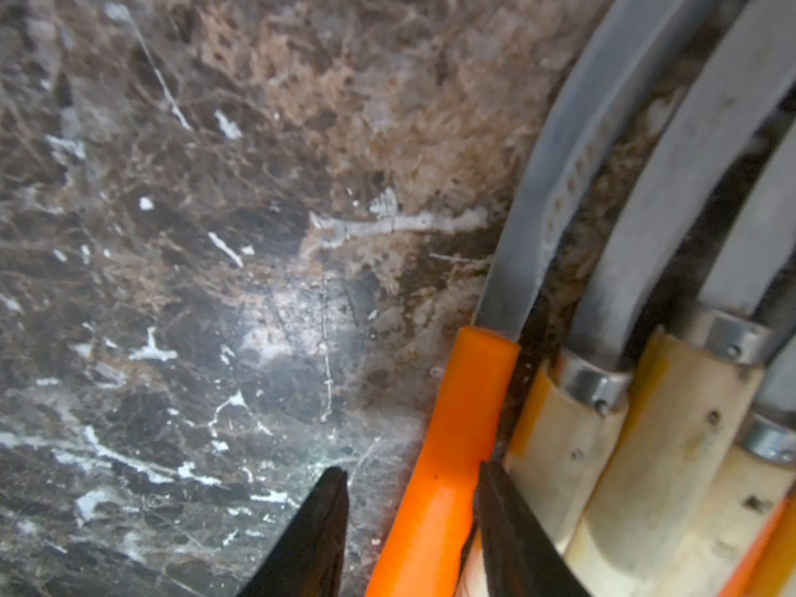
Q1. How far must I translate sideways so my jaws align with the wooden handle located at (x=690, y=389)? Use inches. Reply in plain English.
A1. The lateral move that lines the hand up with the wooden handle located at (x=690, y=389) is 2.3 inches right.

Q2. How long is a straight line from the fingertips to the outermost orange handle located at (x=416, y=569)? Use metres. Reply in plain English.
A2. The Euclidean distance from the gripper fingertips to the outermost orange handle located at (x=416, y=569) is 0.028 metres.

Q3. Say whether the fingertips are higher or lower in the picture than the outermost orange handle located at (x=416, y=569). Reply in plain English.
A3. The fingertips are higher in the picture.

